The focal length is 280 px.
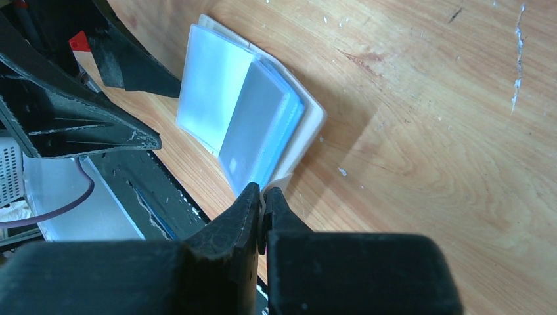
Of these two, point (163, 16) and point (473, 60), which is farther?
point (163, 16)

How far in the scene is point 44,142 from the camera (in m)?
0.192

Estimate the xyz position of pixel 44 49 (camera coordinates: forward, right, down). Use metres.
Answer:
(0.194, -0.161, -0.074)

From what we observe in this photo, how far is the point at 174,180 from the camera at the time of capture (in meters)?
0.316

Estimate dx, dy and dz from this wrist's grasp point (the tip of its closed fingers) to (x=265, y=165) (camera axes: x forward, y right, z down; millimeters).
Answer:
(40, -1, -12)

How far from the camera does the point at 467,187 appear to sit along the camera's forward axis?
145 millimetres

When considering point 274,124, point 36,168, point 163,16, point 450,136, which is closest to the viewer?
point 450,136

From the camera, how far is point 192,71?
0.789 feet

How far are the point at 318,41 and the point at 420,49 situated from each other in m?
0.061

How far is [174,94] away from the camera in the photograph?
26.6 cm

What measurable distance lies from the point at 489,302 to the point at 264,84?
18.0 centimetres

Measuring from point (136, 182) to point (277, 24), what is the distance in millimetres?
277

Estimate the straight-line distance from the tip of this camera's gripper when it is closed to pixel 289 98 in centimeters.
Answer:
5.8

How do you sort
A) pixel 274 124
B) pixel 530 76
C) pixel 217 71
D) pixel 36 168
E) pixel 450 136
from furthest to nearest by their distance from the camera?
pixel 36 168
pixel 217 71
pixel 274 124
pixel 450 136
pixel 530 76

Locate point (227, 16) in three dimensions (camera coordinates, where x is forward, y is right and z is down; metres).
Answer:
(0.219, -0.038, -0.109)

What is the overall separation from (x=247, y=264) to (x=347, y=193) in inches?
5.01

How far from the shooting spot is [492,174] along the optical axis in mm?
138

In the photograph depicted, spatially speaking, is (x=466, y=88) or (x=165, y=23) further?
(x=165, y=23)

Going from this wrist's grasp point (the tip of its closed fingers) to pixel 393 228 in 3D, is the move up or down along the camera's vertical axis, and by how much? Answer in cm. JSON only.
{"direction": "down", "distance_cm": 2.7}

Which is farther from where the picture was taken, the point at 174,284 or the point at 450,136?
the point at 450,136

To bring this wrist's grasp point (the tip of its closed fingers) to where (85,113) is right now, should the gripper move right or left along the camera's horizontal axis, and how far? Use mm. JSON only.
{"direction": "left", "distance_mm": 122}

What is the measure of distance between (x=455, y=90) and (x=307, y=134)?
83 millimetres

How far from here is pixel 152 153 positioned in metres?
0.332

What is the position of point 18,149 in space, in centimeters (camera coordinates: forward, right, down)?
(70.6, -65.2, -1.7)

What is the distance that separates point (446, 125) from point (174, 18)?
0.793 ft

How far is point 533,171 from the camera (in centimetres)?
12.8

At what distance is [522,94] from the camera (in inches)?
4.93
